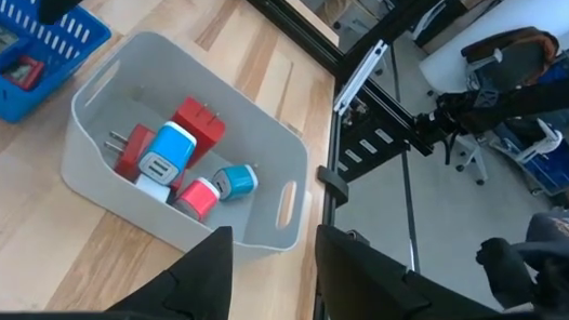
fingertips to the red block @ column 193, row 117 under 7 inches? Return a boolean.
False
